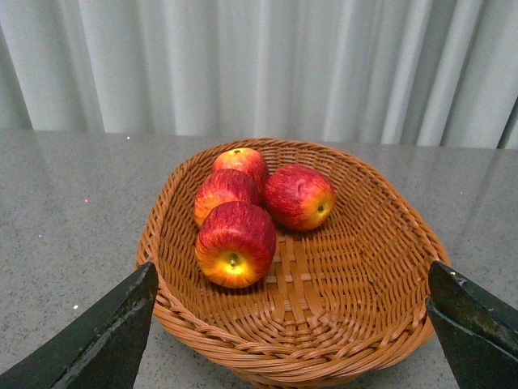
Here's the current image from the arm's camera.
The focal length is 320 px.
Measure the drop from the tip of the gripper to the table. ~15.1 centimetres.
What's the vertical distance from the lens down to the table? ~22.0 centimetres.
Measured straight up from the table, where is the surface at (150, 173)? ~0.0 centimetres.
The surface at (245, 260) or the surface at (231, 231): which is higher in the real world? The surface at (231, 231).
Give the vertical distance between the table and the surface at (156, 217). ~6.3 centimetres.
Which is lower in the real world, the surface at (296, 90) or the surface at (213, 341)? The surface at (213, 341).
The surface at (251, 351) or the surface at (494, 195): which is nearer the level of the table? The surface at (494, 195).
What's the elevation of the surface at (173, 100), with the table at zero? ~6.8 centimetres.
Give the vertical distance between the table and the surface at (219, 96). ~7.1 centimetres.
